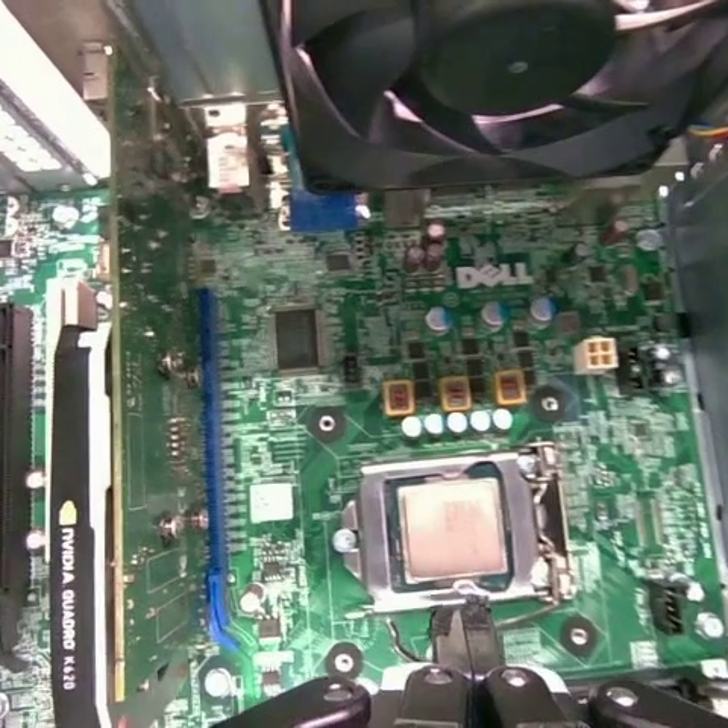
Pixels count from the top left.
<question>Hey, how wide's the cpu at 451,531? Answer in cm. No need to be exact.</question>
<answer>3 cm</answer>
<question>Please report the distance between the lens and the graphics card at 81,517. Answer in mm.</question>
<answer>121 mm</answer>
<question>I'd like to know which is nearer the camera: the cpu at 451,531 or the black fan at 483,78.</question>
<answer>the black fan</answer>
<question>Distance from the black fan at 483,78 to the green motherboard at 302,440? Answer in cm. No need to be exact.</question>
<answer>12 cm</answer>
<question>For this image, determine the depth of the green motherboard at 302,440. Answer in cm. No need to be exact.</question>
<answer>20 cm</answer>
